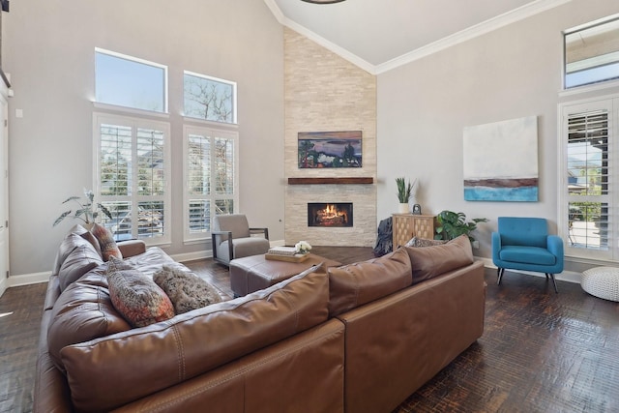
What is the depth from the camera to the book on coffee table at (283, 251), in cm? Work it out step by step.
Opposite edges: (268, 250), (295, 251)
Physical size parallel to the image plane ≈ 32.1 cm
Size in pixels = √((295 − 268)² + (251 − 250)²) = 27 px
Focal length ≈ 300 px
Depth = focal length × physical size ÷ size in pixels = 300 × 32.1 ÷ 27 = 356.7 cm
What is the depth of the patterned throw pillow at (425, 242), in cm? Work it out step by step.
Opposite edges: (407, 241), (443, 244)
Physical size parallel to the image plane ≈ 30.4 cm
Size in pixels = √((443 − 407)² + (244 − 241)²) = 36 px
Depth = focal length × physical size ÷ size in pixels = 300 × 30.4 ÷ 36 = 253.3 cm
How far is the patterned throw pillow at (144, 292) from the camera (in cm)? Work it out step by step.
Opposite edges: (110, 257), (168, 319)
Physical size parallel to the image plane ≈ 34.5 cm
Size in pixels = √((168 − 110)² + (319 − 257)²) = 85 px
Depth = focal length × physical size ÷ size in pixels = 300 × 34.5 ÷ 85 = 121.8 cm
